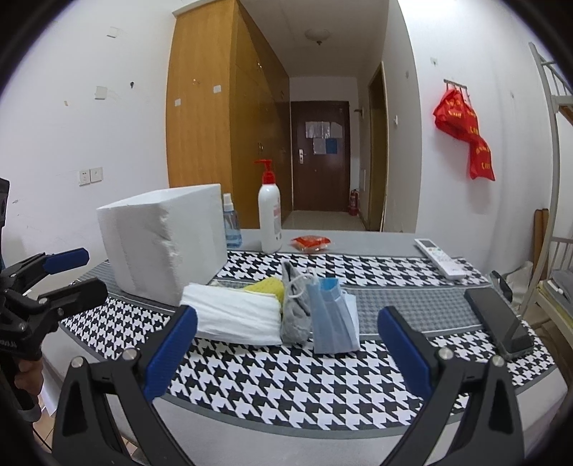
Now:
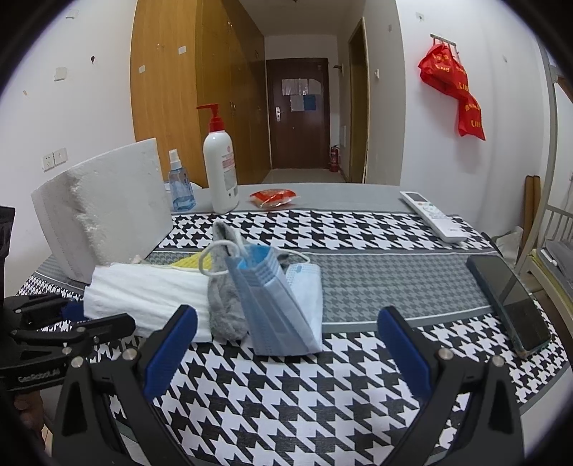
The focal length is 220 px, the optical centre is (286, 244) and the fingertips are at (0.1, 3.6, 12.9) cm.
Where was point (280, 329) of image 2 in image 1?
[339, 330]
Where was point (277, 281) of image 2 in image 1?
[341, 299]
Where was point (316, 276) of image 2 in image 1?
[354, 303]
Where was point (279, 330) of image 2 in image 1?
[338, 331]
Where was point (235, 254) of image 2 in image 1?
[313, 282]
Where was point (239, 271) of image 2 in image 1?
[319, 292]
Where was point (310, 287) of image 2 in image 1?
[352, 309]
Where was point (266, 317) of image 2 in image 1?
[330, 322]
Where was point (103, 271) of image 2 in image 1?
[191, 291]
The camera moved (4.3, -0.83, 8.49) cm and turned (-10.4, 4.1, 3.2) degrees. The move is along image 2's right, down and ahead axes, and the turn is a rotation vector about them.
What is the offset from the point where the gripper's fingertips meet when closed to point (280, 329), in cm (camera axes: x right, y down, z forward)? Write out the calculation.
Match in image 1: (339, 330)
Lens distortion: too large to triangulate
Estimated depth ≈ 13.0 cm
Right of the camera ≈ -0.4 cm
Down from the camera ≈ 5.3 cm
Offset = (right, down, depth) − fingertips = (-0.4, 5.3, 13.0) − (0.1, 3.6, 12.9) = (-0.5, 1.7, 0.1) cm
Would the fingertips close on that exact spot? maybe
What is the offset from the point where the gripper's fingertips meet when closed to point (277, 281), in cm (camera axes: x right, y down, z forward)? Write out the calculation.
Match in image 1: (341, 299)
Lens distortion: too large to triangulate
Estimated depth ≈ 11.7 cm
Right of the camera = (x − centre x) × depth / focal length = (277 − 286) × 11.7 / 220 = -0.5 cm
Down from the camera = (y − centre y) × depth / focal length = (281 − 244) × 11.7 / 220 = 2.0 cm
Offset = (right, down, depth) − fingertips = (-0.5, 2.0, 11.7) − (0.1, 3.6, 12.9) = (-0.6, -1.6, -1.2) cm
Would the fingertips close on that exact spot? no
